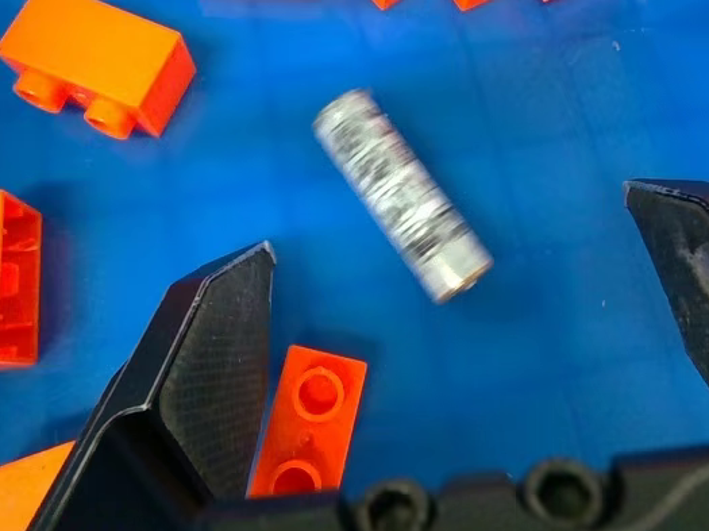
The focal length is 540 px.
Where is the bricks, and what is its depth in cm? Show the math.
Location: (96, 57)
Edge pixels: (78, 103), (116, 6)
Size in the image = sqrt((116 - 78)**2 + (103 - 6)**2) = 104 px
True size ~ 2.3 cm
Distance from the camera = focal length * true size / size in the image = 540 * 2.3 / 104 = 11.9 cm
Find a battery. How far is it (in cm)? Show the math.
Location: (400, 195)
Edge pixels: (331, 101), (469, 287)
Size in the image = sqrt((469 - 331)**2 + (287 - 101)**2) = 232 px
True size ~ 5.1 cm
Distance from the camera = focal length * true size / size in the image = 540 * 5.1 / 232 = 11.9 cm
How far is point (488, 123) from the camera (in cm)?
13.7
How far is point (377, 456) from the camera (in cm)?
11.1
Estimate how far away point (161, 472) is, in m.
0.07
